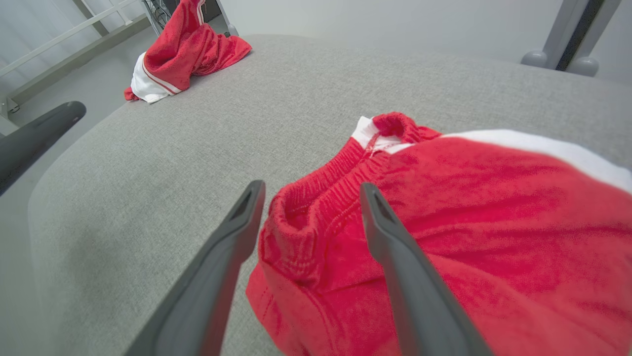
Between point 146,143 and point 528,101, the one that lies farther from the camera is point 146,143.
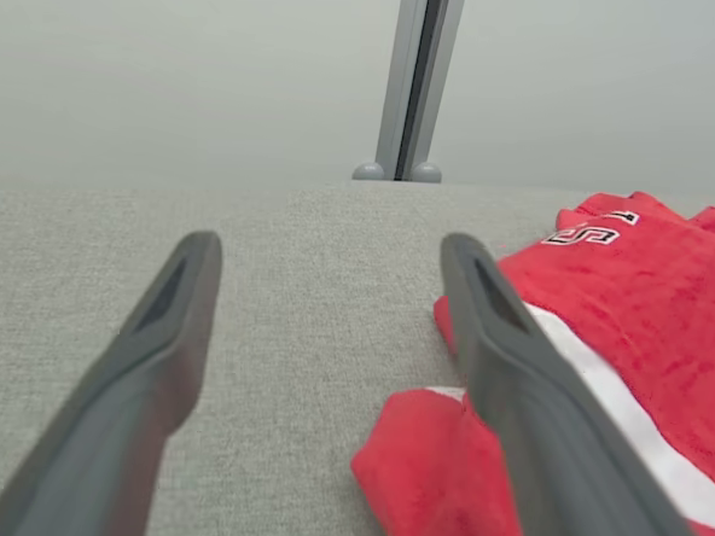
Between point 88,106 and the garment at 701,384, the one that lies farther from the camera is point 88,106.
